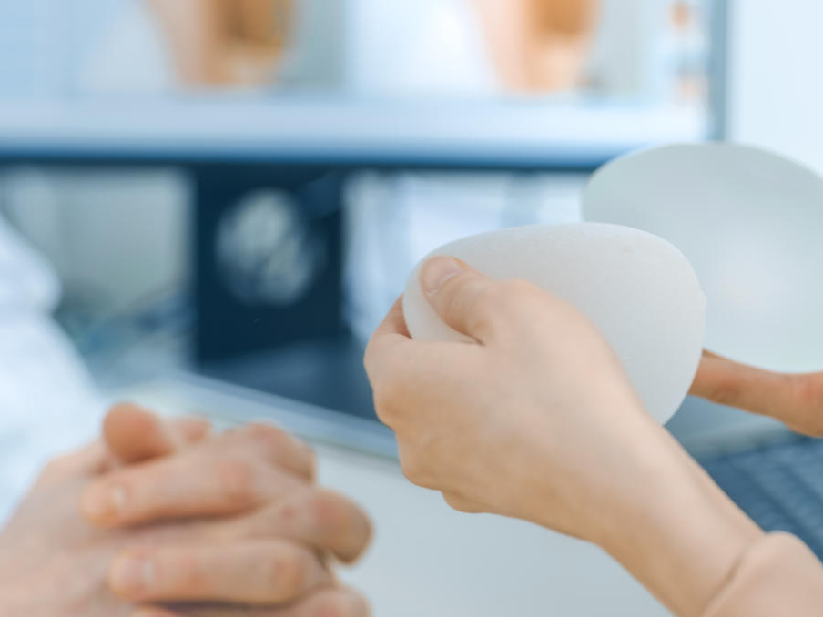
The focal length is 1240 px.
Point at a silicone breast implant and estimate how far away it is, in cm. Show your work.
Location: (600, 290)
Edges: (435, 250), (704, 328)
Size in the image = √((704 - 435)² + (328 - 250)²) = 280 px
Physical size ≈ 9.8 cm
Depth = focal length · physical size / size in the image = 1240 · 9.8 / 280 = 43.4 cm
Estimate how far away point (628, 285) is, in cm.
42.7
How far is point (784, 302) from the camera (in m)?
0.512
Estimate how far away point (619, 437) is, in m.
0.372
